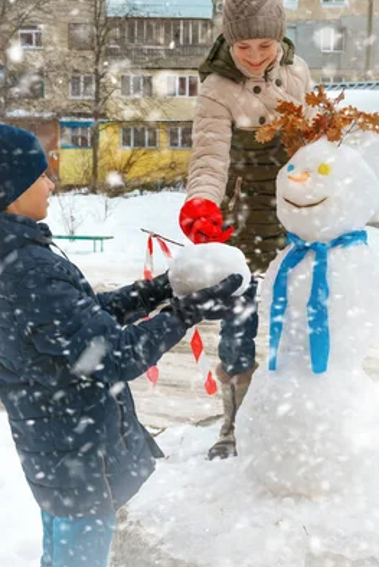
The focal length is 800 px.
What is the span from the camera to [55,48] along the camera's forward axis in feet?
111

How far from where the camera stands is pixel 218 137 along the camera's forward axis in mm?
3093

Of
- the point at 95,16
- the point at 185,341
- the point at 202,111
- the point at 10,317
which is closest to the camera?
the point at 10,317

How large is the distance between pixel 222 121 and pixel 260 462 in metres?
1.30

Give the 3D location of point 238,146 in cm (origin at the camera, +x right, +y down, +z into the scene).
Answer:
(19, -54, 316)

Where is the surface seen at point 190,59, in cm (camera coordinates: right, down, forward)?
(5, -923, 3332)

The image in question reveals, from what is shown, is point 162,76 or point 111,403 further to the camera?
point 162,76

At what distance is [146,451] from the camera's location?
2290 mm

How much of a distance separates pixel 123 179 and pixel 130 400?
28904 mm

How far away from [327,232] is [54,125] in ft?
101

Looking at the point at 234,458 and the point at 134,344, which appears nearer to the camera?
the point at 134,344

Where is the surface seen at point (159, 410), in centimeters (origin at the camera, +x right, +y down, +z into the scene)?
(-23, 97, 604)

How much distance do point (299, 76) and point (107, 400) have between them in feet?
5.52

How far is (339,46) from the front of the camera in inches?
1392

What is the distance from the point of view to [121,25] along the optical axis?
31853 millimetres

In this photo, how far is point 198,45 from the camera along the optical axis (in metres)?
33.5

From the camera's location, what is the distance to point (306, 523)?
8.59 ft

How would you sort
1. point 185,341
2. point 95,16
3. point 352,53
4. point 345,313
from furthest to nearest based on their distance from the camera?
point 352,53, point 95,16, point 185,341, point 345,313

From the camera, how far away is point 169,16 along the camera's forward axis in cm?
3301

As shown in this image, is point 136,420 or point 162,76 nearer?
point 136,420

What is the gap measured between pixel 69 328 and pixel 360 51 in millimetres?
35930

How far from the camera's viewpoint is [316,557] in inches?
98.8

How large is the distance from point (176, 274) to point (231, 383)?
118 centimetres
